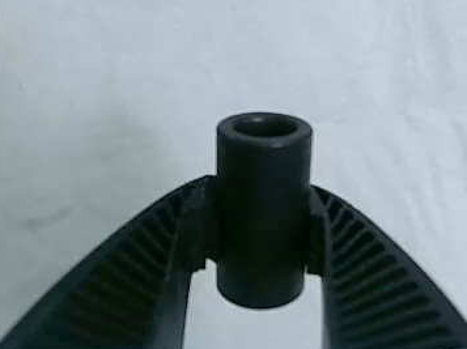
Seen from the camera, the black sleeve lies at a depth of 12.3 cm.
For the black sleeve, the width is 2.1 cm.
At its longest, the black sleeve measures roughly 4.4 cm.
